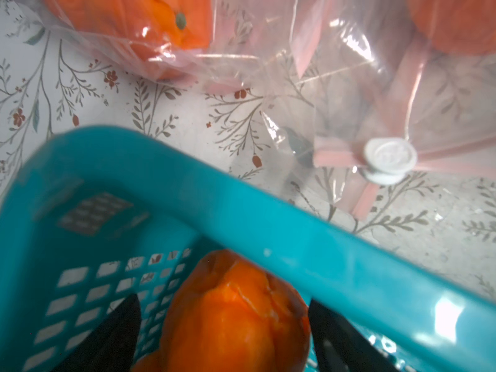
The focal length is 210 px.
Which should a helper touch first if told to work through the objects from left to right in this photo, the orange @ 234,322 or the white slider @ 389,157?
the orange
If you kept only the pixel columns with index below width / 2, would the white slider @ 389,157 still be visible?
no
